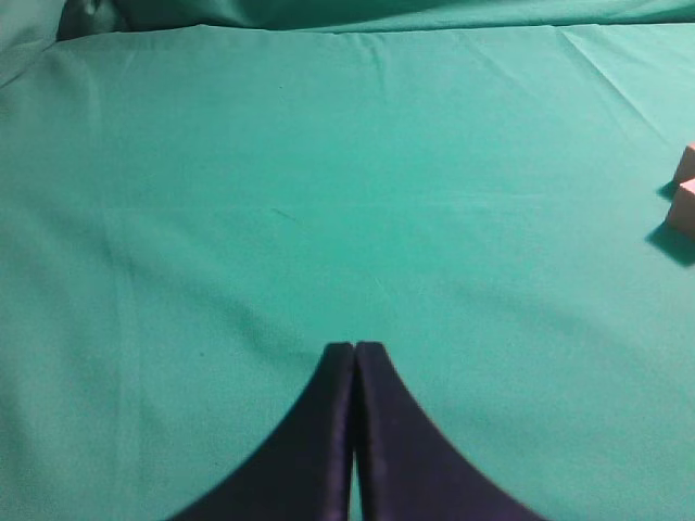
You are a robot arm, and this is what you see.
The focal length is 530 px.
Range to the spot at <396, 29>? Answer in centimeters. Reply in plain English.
From where the picture was taken, the spot at <396, 29> is about 62.2 cm away.
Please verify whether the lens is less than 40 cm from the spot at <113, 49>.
No.
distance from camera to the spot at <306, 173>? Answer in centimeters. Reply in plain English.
The depth of the spot at <306, 173> is 41.7 cm.
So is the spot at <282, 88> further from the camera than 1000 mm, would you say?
No.
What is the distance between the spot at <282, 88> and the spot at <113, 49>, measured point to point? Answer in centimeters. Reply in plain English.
The 3D distance between the spot at <282, 88> and the spot at <113, 49> comes to 22.0 cm.
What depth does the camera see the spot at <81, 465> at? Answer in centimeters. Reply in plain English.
In camera coordinates, the spot at <81, 465> has a depth of 24.9 cm.
